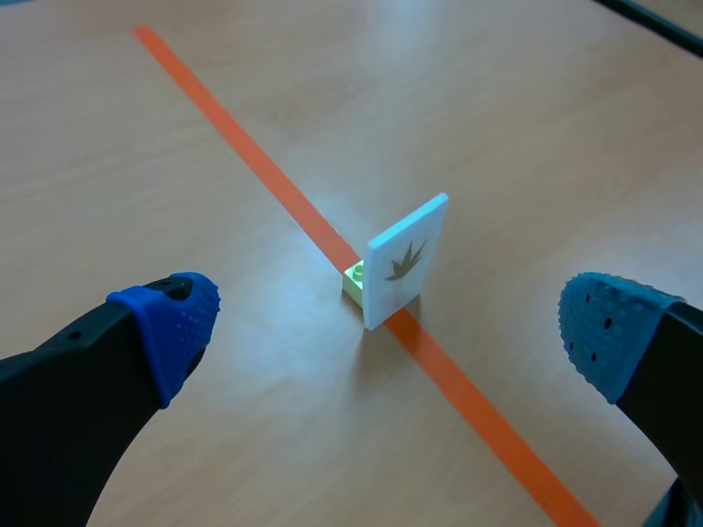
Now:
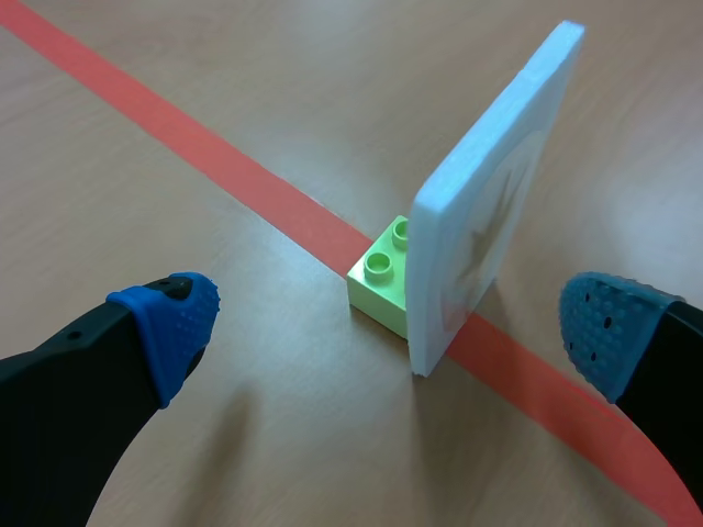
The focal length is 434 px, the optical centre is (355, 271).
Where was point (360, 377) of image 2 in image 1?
[338, 324]
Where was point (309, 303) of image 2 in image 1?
[321, 283]
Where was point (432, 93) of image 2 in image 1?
[417, 186]
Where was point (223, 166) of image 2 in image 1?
[291, 201]
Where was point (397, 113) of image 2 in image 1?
[394, 193]
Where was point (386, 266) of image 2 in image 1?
[363, 272]
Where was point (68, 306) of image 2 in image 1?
[199, 257]
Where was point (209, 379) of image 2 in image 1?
[264, 307]
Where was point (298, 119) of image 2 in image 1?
[338, 184]
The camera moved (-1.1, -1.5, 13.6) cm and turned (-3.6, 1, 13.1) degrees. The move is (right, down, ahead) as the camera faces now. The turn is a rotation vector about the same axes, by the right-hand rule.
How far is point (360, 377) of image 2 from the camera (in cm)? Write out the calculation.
In image 1: (338, 324)
Lens distortion: small
Without the rotation = (338, 324) rotated by (3.6, -1, -13.1) degrees = (340, 300)
Parallax in y = 300 - 377 = -77 px
Pixels from centre = 300 - 271 = 29 px
Depth = (focal length * move down - pixels from centre * move ahead) / parallax = (434 * (-1.5) - 29 * 13.6) / (-77) = (-651 - 394.4) / (-77) = -1045.4 / (-77) = 13.6 cm
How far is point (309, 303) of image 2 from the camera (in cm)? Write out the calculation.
In image 1: (321, 283)
Lens distortion: small
Without the rotation = (321, 283) rotated by (3.6, -1, -13.1) degrees = (314, 264)
Parallax in y = 264 - 303 = -39 px
Pixels from centre = 264 - 271 = -7 px
Depth = (focal length * move down - pixels from centre * move ahead) / parallax = (434 * (-1.5) - (-7) * 13.6) / (-39) = (-651 - (-95.2)) / (-39) = -555.8 / (-39) = 14.3 cm
